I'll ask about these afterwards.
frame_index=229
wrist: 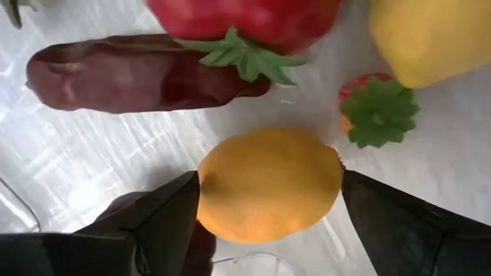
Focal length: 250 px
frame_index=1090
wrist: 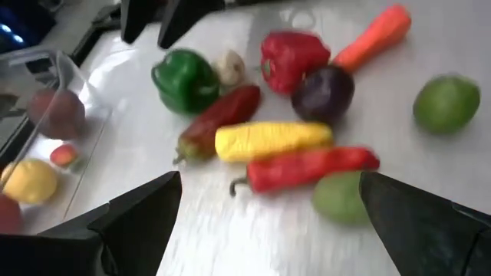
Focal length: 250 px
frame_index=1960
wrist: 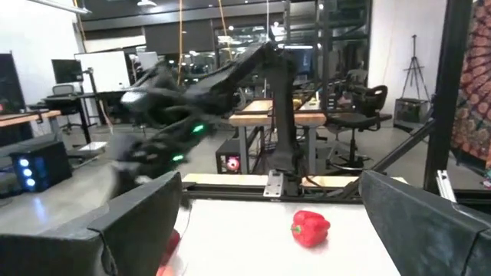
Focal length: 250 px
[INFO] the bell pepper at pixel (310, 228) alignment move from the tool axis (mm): right by 117; down by 291
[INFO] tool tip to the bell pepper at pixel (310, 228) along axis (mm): 322
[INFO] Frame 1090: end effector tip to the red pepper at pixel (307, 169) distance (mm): 119
